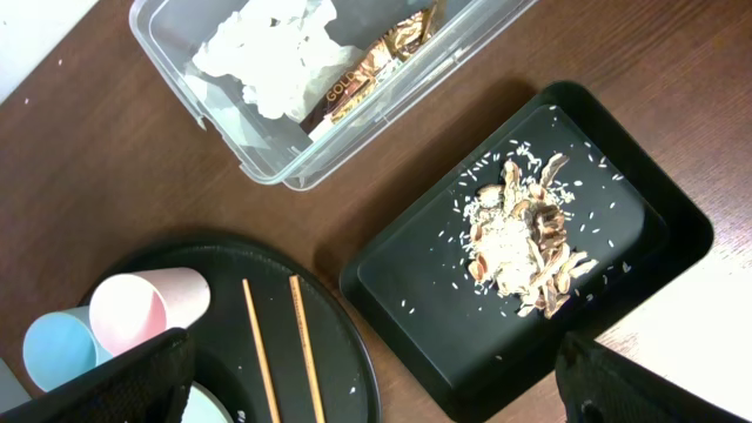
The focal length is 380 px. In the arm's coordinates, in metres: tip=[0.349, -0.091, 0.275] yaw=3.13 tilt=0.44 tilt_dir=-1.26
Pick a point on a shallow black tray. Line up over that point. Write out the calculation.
Shallow black tray: at (476, 351)
Where the gripper would land: (416, 242)
Offset right in the picture ≈ 0.059 m
Offset up in the picture ≈ -0.105 m
Picture right, in the arm's axes = (cos(yaw), sin(yaw)) = (cos(3.13), sin(3.13)) = (-1.000, 0.012)
Picture up, in the arm's axes = (-sin(yaw), cos(yaw)) = (-0.012, -1.000)
Move = offset right · picture right + offset up · picture up = 0.059 · (-1.000, 0.012) + (-0.105) · (-0.012, -1.000) = (-0.058, 0.106) m
New position = tip + move = (0.349, -0.091) + (-0.058, 0.106) = (0.291, 0.015) m
Length of the move = √((-0.058)² + 0.106²) = 0.121 m
Lined up before moving (within 0.02 m)? 0.121 ≥ 0.02, so no
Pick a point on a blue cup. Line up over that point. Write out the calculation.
Blue cup: at (64, 351)
Where the gripper would land: (416, 242)
Offset right in the picture ≈ -0.311 m
Offset up in the picture ≈ -0.098 m
Picture right, in the arm's axes = (cos(yaw), sin(yaw)) = (cos(3.13), sin(3.13)) = (-1.000, 0.012)
Picture up, in the arm's axes = (-sin(yaw), cos(yaw)) = (-0.012, -1.000)
Move = offset right · picture right + offset up · picture up = -0.311 · (-1.000, 0.012) + (-0.098) · (-0.012, -1.000) = (0.312, 0.094) m
New position = tip + move = (0.349, -0.091) + (0.312, 0.094) = (0.661, 0.003) m
Length of the move = √(0.312² + 0.094²) = 0.326 m
Lined up before moving (within 0.02 m)? 0.326 ≥ 0.02, so no
